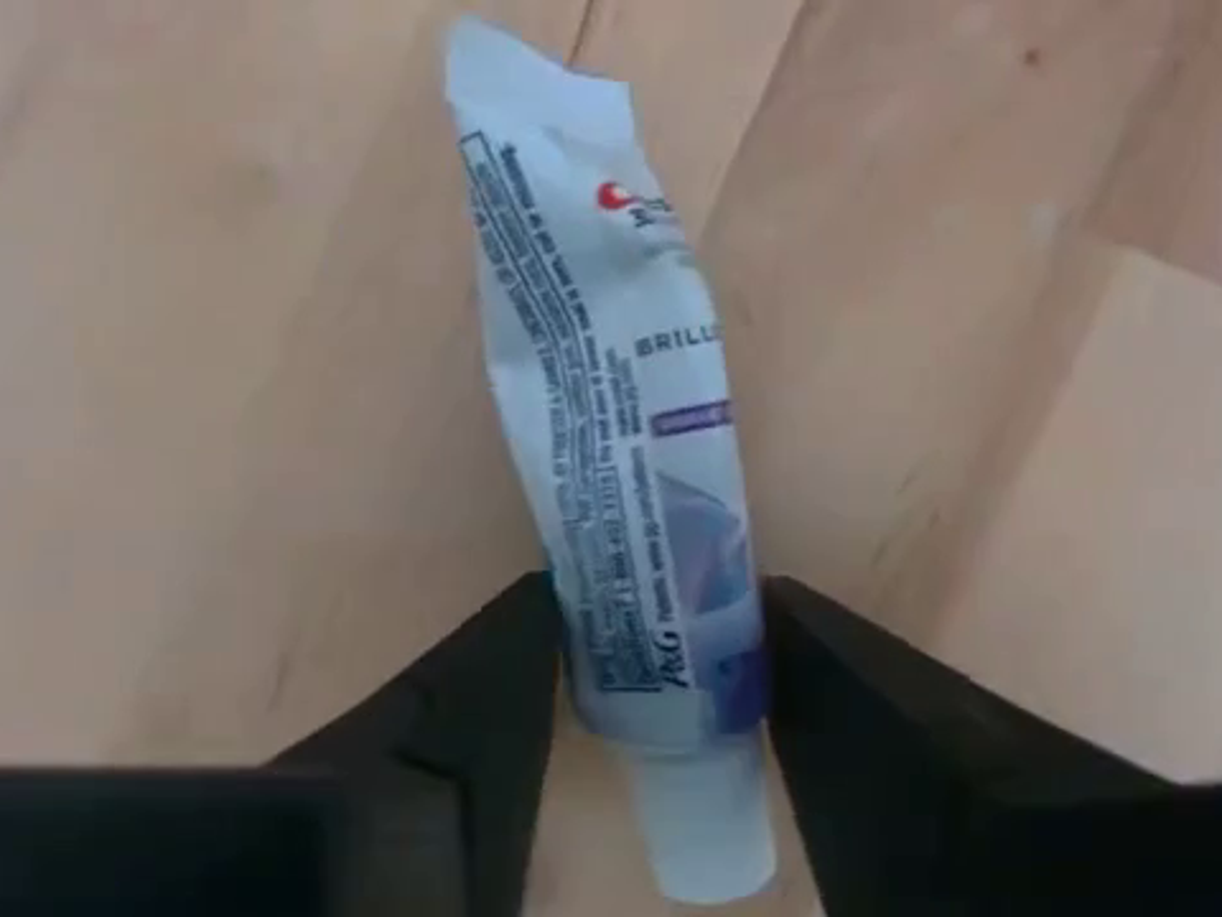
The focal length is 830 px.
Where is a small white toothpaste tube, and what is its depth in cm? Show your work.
Pixel: (609, 459)
Endpoints: (517, 473), (737, 435)
Size in pixels = sqrt((737 - 517)**2 + (473 - 435)**2) = 223 px
Real size ~ 2.5 cm
Distance = focal length * real size / size in pixels = 830 * 2.5 / 223 = 9.3 cm
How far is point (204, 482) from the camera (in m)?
0.110
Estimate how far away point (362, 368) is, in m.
0.109
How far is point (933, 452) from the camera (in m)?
0.106
